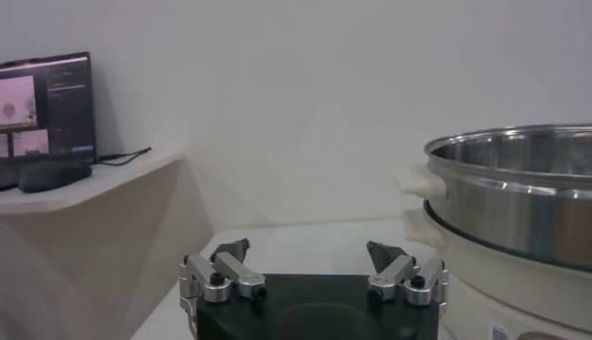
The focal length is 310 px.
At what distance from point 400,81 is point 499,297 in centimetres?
47.5

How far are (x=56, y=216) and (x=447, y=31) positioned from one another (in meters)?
1.033

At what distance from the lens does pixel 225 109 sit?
0.689 meters

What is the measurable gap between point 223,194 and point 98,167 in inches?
10.31

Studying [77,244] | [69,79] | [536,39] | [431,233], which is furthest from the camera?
[77,244]

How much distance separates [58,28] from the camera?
0.695m

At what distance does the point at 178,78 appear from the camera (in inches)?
27.05

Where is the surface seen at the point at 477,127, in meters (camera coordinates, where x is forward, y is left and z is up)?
(0.638, -0.382, 0.099)

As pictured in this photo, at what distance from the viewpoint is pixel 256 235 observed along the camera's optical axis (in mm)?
701

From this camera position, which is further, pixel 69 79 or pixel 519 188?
pixel 69 79

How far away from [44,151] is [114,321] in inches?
19.76

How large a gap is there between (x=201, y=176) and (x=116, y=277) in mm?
389

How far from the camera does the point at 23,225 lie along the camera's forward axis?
0.816 m

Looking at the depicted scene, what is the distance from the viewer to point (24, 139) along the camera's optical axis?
70.4 centimetres

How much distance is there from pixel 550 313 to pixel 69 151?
34.01 inches

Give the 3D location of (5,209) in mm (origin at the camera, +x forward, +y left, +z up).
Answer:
(408, 392, -46)

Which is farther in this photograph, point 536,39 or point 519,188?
point 536,39

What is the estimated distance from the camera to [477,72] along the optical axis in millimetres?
615

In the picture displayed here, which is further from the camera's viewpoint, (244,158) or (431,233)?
(244,158)

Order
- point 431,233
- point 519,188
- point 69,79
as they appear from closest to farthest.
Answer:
point 519,188 → point 431,233 → point 69,79

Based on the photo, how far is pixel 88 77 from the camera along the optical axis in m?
0.678

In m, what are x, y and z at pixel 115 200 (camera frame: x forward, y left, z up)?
(0.768, 0.458, -0.063)

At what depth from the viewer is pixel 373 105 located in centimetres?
65.2
